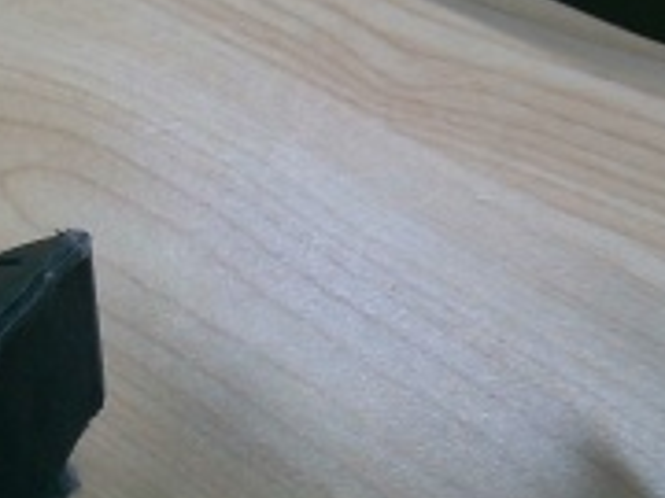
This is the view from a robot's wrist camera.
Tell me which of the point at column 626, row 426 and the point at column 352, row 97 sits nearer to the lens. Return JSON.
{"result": "point at column 626, row 426"}

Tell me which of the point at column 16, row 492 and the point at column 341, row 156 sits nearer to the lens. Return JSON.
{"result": "point at column 16, row 492"}

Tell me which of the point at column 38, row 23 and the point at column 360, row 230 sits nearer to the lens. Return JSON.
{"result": "point at column 360, row 230"}

